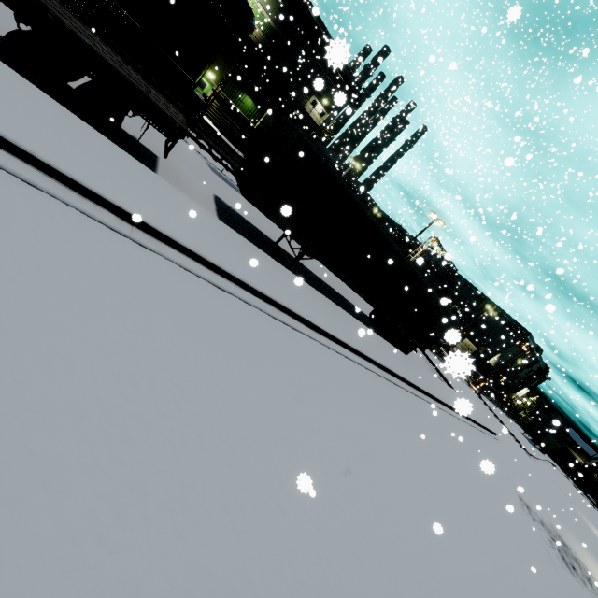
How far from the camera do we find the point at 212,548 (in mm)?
2771

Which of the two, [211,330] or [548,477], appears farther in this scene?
[548,477]

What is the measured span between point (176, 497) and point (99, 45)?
10.3 m

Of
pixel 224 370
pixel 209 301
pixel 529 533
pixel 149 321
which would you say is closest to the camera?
pixel 149 321

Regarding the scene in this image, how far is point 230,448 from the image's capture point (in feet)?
12.1

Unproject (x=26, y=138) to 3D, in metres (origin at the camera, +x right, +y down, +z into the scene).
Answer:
(-4.07, -2.39, 4.47)

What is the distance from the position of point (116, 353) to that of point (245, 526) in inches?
92.8

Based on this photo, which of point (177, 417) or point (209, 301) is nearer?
point (177, 417)

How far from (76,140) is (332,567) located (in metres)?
8.03

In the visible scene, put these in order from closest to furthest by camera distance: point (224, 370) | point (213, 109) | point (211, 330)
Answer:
point (224, 370), point (211, 330), point (213, 109)

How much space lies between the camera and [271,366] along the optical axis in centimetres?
580

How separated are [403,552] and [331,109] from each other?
43.7 meters

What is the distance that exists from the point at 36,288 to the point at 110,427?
5.83 feet

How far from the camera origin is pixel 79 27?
7.31 meters

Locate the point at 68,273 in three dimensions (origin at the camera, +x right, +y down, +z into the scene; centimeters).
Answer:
(-286, -32, 371)

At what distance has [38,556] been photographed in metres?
1.95

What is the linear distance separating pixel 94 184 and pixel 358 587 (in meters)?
7.00

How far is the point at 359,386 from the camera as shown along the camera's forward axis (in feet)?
28.5

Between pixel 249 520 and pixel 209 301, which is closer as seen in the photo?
pixel 249 520

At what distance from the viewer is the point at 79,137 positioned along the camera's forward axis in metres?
5.87

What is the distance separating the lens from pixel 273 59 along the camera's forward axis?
3309 centimetres

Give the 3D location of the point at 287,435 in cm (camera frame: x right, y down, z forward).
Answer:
(-18, 215, 470)

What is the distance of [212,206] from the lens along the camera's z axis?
36.1ft
